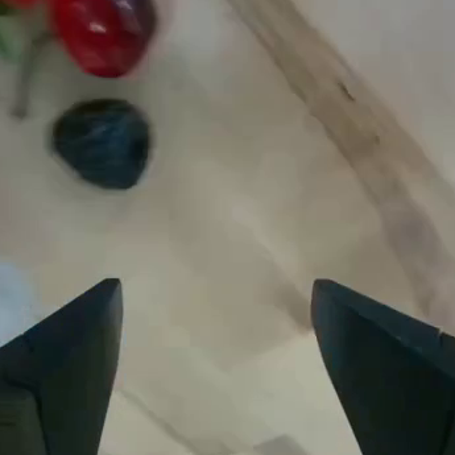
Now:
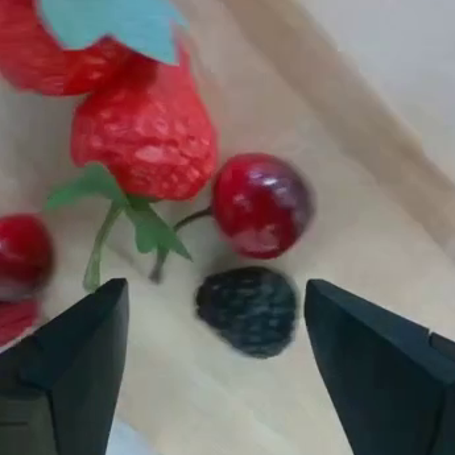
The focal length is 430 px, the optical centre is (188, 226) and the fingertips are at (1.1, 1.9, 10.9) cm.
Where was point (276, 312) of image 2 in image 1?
[128, 142]
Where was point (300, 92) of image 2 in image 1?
out of view
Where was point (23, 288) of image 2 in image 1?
out of view
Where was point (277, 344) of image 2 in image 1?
[131, 176]
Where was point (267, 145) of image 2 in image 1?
out of view
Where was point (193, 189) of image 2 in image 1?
out of view
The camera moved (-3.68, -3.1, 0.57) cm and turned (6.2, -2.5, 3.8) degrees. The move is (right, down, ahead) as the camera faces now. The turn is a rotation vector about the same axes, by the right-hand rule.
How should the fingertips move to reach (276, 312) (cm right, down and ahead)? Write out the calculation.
Same point in image 1: (128, 142)
Lens distortion: small
Without the rotation = (128, 142) rotated by (-6.2, 2.5, -3.8) degrees = (144, 193)
Disparity in x = 144 − 276 = -132 px
Pixels from centre = 144 − 188 = -44 px
Depth = (focal length × move right − pixels from centre × move ahead) ÷ disparity = (430 × (-3.68) − (-44) × 0.57) ÷ (-132) = (-1582.4 − (-25.08)) ÷ (-132) = -1557.32 ÷ (-132) = 11.8 cm
Right of the camera = (x − centre x) × depth ÷ focal length = (276 − 188) × 11.8 ÷ 430 = 2.4 cm
Down from the camera = (y − centre y) × depth ÷ focal length = (312 − 226) × 11.8 ÷ 430 = 2.4 cm
From the fingertips = (right, down, depth) − fingertips = (2.4, 2.4, 11.8) − (1.1, 1.9, 10.9) = (1.3, 0.5, 0.9) cm
Between the fingers? maybe
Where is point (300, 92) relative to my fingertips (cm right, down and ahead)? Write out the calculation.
Same point in image 1: out of view, so can't triangulate
Estimated depth ≈ 10.0 cm
Right of the camera = (x − centre x) × depth ÷ focal length = (300 − 188) × 10.0 ÷ 430 = 2.6 cm
Down from the camera = (y − centre y) × depth ÷ focal length = (92 − 226) × 10.0 ÷ 430 = -3.1 cm
From the fingertips = (right, down, depth) − fingertips = (2.6, -3.1, 10.0) − (1.1, 1.9, 10.9) = (1.5, -5.0, -0.9) cm
Between the fingers? no
